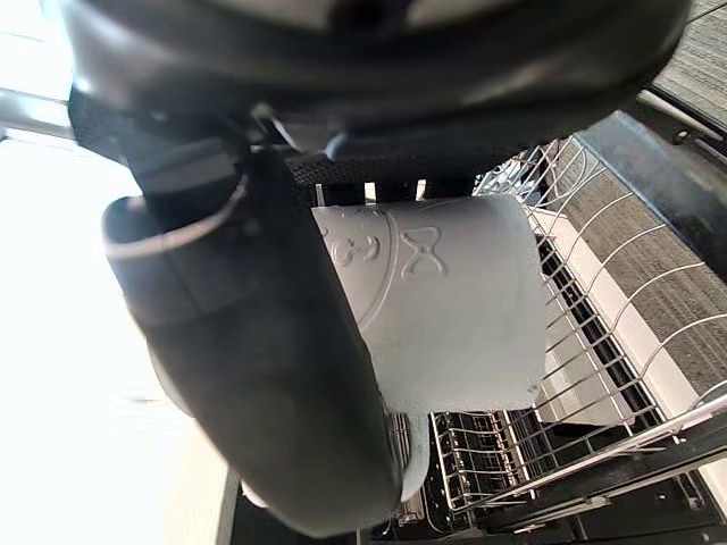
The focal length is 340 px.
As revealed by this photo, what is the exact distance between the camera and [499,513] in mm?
355

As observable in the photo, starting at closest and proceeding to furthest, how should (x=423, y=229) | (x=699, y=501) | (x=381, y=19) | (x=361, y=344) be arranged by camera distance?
(x=381, y=19), (x=361, y=344), (x=423, y=229), (x=699, y=501)

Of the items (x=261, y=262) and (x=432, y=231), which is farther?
(x=432, y=231)

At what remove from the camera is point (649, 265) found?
72.5cm

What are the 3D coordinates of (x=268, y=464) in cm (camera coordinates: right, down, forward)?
(-1.8, 3.4, 6.2)

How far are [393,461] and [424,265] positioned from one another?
0.145 ft

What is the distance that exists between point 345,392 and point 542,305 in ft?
0.172

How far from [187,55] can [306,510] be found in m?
0.078

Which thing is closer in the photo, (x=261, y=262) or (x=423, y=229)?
(x=261, y=262)

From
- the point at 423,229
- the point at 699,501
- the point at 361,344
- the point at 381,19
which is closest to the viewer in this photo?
the point at 381,19

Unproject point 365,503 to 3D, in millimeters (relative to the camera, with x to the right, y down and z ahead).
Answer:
(-1, 46, 69)

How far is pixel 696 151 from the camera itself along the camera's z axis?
0.674 ft

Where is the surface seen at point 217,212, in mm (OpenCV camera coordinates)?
(-21, -9, 48)

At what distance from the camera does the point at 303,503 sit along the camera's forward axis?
0.066 m

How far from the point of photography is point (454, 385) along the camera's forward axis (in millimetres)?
81

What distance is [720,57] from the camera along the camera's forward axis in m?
0.645

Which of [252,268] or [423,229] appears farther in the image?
[423,229]

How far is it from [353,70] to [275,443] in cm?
6.0

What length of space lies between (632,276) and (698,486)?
17.04 inches

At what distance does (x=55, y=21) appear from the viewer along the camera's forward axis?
4.0 centimetres

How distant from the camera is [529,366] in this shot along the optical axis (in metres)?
0.083

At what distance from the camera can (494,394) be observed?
0.272 feet

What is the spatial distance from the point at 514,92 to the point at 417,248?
0.043m
